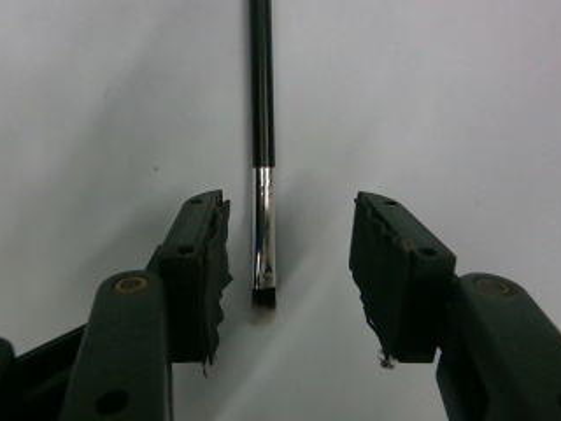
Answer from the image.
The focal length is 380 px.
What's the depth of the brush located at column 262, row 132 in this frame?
12.9 cm.
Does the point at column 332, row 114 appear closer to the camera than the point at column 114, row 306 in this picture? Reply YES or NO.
NO.
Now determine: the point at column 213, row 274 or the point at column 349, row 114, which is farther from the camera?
The point at column 349, row 114.
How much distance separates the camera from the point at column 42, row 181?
12.2 cm.
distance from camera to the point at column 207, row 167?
12.9 cm.
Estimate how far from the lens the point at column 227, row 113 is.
12.9 cm.
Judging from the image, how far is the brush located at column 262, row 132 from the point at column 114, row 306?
8.1 cm.
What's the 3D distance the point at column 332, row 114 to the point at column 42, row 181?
10.1 cm.
